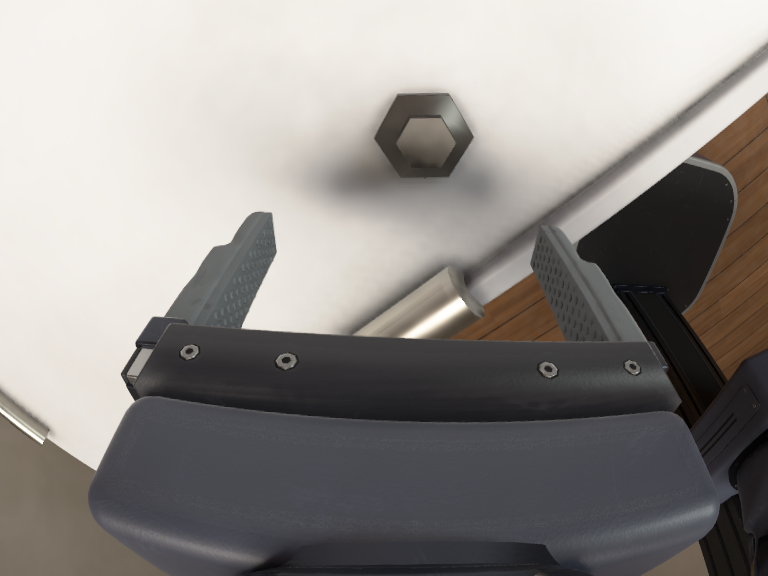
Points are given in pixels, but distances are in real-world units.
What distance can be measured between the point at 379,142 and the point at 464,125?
0.140 feet

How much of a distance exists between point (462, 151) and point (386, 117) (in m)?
0.041

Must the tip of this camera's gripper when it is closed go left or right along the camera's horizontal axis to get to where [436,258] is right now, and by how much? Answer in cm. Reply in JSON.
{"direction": "right", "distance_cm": 2.2}

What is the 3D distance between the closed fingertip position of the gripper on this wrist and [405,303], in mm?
73

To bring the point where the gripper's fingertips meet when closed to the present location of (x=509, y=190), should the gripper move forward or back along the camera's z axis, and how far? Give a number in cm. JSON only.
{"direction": "forward", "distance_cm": 4.3}

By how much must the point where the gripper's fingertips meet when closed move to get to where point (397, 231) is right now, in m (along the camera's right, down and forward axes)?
(-0.002, -0.011, 0.060)

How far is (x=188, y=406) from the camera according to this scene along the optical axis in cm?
6.1

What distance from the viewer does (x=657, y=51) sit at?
0.150m

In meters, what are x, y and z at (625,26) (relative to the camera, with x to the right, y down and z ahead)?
(0.124, -0.134, 0.145)

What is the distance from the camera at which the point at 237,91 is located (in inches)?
6.92

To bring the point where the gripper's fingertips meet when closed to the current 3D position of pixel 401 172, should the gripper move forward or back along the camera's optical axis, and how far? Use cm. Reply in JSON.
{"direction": "forward", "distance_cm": 3.2}

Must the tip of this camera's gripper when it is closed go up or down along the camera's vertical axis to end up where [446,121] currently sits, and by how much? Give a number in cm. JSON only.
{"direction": "up", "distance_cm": 5.7}

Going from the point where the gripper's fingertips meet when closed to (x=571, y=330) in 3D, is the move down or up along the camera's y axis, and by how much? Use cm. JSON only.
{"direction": "down", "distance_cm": 3.5}

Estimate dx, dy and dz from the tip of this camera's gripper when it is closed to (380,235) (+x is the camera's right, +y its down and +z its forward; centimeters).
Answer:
(-1.1, -0.9, 6.2)

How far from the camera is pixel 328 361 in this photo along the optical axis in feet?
0.238

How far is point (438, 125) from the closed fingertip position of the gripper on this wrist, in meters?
0.056

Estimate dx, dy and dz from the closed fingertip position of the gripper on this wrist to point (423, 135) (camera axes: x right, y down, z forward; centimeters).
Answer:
(0.9, -4.9, 1.0)

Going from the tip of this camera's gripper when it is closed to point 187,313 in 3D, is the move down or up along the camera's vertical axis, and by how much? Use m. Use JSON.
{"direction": "down", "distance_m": 0.028}

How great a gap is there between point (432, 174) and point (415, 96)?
0.134 feet

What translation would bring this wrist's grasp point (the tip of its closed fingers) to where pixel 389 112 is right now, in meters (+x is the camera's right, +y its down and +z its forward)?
(-0.007, -0.063, 0.015)
